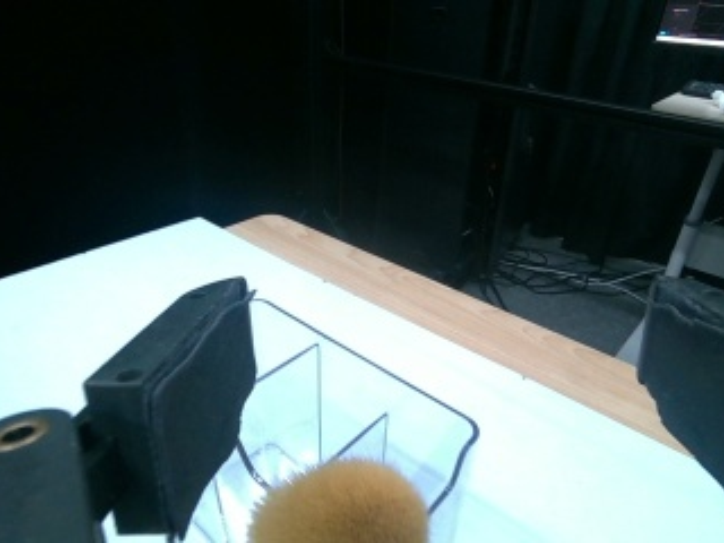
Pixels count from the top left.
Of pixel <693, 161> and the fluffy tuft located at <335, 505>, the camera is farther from pixel <693, 161>.
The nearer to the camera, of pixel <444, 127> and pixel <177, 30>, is pixel <177, 30>.
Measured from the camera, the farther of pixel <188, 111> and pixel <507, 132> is pixel <507, 132>.
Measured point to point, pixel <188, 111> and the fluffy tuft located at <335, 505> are 1278 mm apart.
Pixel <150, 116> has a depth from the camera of 1158 mm.
